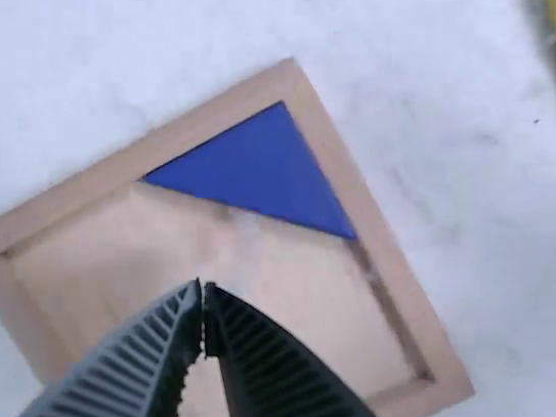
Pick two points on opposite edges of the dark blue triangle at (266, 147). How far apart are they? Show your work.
True span ≈ 3.2 cm
Edges: (249, 210), (278, 103)
Span in the image = √((278 − 249)² + (210 − 103)²) = 111 px
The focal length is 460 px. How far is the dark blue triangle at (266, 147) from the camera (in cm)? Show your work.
Distance from the camera = focal length × true span ÷ span in the image = 460 × 3.2 ÷ 111 = 13.3 cm
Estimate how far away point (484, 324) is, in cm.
14.9
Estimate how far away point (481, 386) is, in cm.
15.2
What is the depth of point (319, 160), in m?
0.136
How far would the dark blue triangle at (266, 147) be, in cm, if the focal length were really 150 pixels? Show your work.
Distance from the camera = focal length × true span ÷ span in the image = 150 × 3.2 ÷ 111 = 4.3 cm
